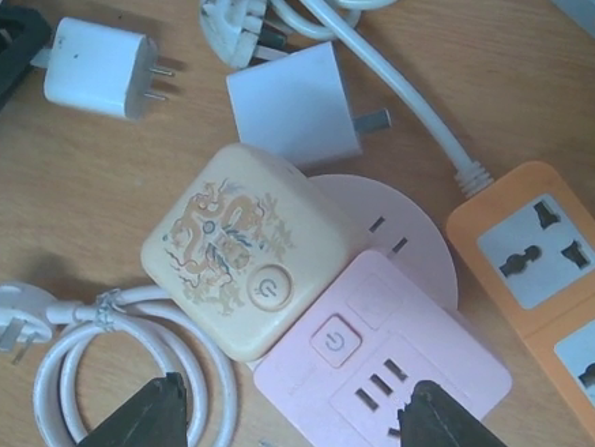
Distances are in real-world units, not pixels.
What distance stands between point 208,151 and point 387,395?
0.157 meters

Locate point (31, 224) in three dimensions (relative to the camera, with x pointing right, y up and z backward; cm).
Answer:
(-14.6, 0.0, -29.2)

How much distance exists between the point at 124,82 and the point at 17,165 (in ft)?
0.306

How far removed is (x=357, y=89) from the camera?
0.255 meters

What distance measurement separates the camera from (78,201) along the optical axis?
11.26 inches

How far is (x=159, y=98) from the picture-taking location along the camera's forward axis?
0.277 meters

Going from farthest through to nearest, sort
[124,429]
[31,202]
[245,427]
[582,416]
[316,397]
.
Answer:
[31,202] > [245,427] > [582,416] > [316,397] > [124,429]

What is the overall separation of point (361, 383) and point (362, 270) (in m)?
0.034

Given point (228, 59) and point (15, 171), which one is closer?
point (228, 59)

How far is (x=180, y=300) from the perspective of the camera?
177mm

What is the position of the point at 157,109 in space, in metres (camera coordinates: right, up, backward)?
(-0.073, 0.059, -0.278)

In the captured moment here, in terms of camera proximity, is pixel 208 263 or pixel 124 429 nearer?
pixel 124 429

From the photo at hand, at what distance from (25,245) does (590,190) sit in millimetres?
285

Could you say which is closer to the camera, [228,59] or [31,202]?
[228,59]

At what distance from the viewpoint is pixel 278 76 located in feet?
0.773

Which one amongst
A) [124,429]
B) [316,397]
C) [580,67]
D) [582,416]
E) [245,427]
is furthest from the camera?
[245,427]

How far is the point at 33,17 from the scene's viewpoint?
0.262m

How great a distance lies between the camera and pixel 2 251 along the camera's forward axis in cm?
29.6

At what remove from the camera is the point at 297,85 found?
0.233 meters

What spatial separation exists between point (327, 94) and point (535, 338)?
0.423 ft

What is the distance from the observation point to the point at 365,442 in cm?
16.3

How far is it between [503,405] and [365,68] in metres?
0.165

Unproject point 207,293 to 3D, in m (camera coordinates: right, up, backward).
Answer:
(-0.029, -0.023, -0.174)
